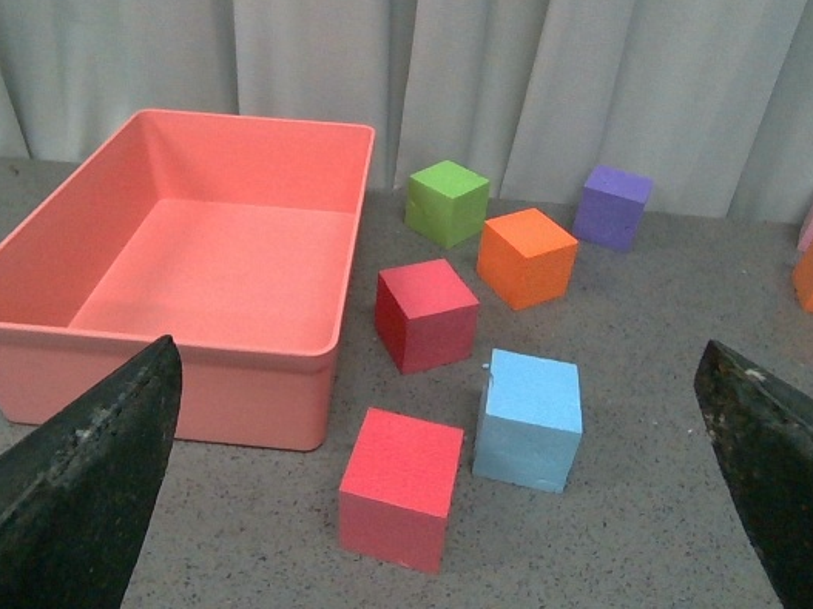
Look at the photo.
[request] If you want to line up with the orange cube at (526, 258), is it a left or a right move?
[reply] right
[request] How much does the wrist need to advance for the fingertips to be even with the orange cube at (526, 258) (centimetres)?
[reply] about 37.4 centimetres
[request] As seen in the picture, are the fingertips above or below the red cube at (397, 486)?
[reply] above
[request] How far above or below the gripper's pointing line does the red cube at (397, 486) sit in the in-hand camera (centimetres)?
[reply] 21.5 centimetres down
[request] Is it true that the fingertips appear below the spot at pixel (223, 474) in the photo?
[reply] no
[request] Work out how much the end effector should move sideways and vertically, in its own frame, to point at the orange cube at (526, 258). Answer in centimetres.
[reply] 11.9 centimetres right and 20.5 centimetres down
